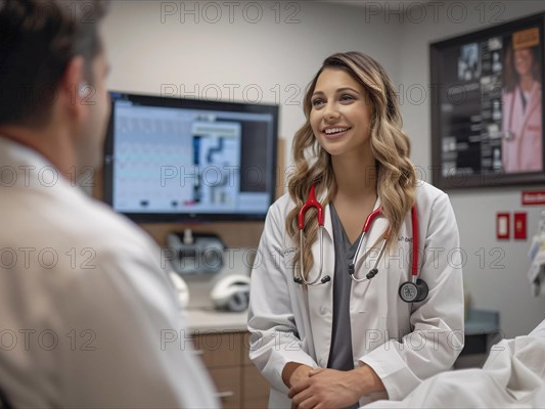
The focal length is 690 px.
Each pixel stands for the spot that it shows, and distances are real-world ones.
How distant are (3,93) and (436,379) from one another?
39.0 inches

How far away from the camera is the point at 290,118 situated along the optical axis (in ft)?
12.6

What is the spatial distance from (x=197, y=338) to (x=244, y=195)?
827 millimetres

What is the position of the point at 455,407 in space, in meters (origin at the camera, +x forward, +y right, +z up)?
(1.31, 0.34, -0.38)

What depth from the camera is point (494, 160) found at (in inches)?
141

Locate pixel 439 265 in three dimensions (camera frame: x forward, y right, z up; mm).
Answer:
(1714, 409, -150)

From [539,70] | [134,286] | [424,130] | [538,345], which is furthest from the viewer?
[424,130]

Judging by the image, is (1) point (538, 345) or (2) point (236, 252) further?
(2) point (236, 252)

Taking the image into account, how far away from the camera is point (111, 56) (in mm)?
3405

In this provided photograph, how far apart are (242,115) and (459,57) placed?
124cm

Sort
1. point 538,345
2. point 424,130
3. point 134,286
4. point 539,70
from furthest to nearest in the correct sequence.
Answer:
point 424,130 → point 539,70 → point 538,345 → point 134,286

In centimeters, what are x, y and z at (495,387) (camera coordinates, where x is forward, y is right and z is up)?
(141, 45, -37)

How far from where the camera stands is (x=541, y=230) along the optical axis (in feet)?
10.6

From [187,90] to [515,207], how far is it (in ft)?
5.72

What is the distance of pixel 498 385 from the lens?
55.5 inches

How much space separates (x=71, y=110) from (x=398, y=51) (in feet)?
12.0

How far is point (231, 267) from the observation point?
3688 mm

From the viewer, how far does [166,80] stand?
3.51m

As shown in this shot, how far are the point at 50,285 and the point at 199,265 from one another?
9.47 feet

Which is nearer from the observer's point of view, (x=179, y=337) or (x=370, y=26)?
(x=179, y=337)

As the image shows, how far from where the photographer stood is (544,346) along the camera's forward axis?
1.55m

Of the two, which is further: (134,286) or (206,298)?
(206,298)

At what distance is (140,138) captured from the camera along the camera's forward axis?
10.9ft
